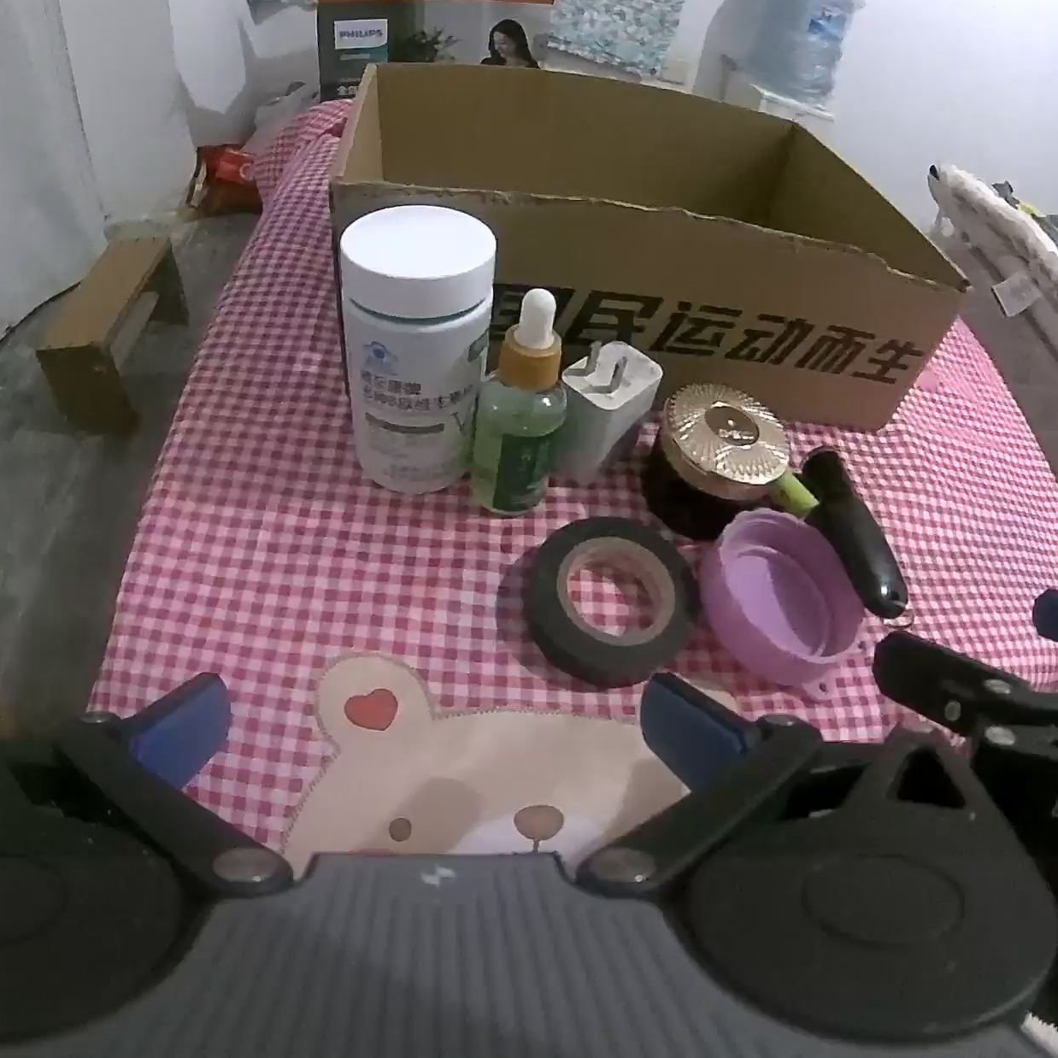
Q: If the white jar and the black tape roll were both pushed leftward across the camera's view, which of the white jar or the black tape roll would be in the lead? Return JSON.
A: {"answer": "the white jar"}
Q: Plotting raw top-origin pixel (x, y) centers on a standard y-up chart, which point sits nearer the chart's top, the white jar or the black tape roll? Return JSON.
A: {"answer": "the black tape roll"}
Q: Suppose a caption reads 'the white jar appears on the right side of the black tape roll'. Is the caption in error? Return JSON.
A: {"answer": "yes"}
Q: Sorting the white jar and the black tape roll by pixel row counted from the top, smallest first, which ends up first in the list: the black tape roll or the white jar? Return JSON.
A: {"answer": "the white jar"}
